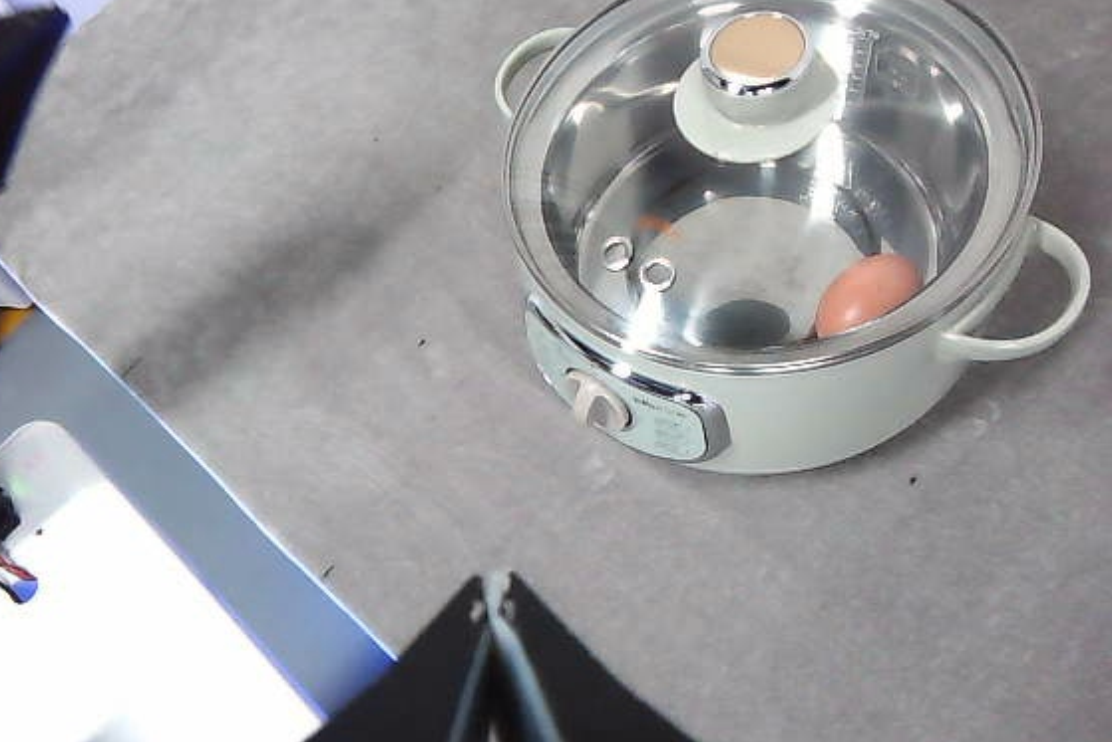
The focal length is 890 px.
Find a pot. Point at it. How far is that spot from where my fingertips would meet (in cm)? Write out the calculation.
Where the fingertips would meet: pixel (494, 597), depth ≈ 13.4 cm
Pot: pixel (798, 398), depth ≈ 39.1 cm
Forward = object depth - fingertip depth = 39.1 - 13.4 = 25.7 cm
Right of the fingertips ≈ 13.2 cm
Down from the fingertips ≈ -3.7 cm
Straight-line distance = √(forward² + right² + down²) = √(25.7² + 13.2² + (-3.7)²) = 29.1 cm
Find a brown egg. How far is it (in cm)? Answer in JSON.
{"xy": [868, 293], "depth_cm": 42.7}
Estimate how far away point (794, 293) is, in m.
0.494
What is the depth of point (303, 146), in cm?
67.8
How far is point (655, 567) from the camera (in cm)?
48.8
